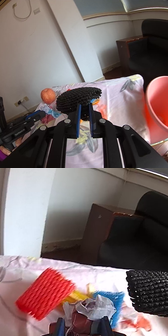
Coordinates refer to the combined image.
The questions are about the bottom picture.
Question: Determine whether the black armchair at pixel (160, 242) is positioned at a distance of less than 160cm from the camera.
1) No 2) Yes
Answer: 2)

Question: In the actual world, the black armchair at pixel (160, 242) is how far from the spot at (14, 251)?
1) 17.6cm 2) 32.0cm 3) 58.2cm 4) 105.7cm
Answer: 4)

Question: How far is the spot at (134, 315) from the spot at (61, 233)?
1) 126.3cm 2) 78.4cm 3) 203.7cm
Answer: 1)

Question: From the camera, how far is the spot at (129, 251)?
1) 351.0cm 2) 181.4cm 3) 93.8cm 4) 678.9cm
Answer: 3)

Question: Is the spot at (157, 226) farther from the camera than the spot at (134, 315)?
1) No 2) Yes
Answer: 2)

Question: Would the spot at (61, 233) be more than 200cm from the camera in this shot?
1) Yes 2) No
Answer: 2)

